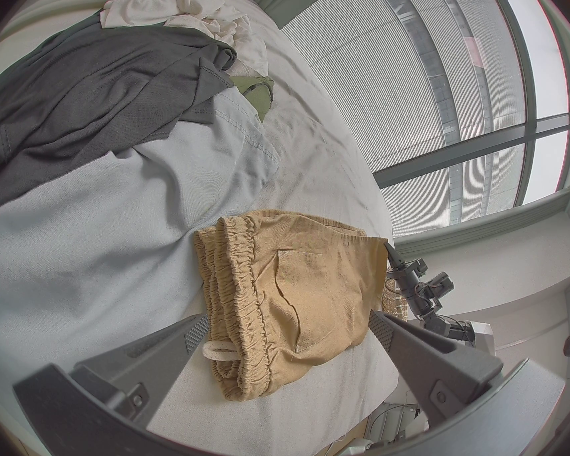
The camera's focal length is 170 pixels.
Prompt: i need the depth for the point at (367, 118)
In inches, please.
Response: roughly 40.9 inches

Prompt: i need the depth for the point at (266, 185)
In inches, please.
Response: roughly 9.4 inches

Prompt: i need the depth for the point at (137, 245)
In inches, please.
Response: roughly 3.5 inches

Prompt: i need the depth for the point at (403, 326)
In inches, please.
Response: roughly 2.6 inches

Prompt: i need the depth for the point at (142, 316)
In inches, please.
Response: roughly 3.1 inches

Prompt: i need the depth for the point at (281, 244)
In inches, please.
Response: roughly 7.5 inches

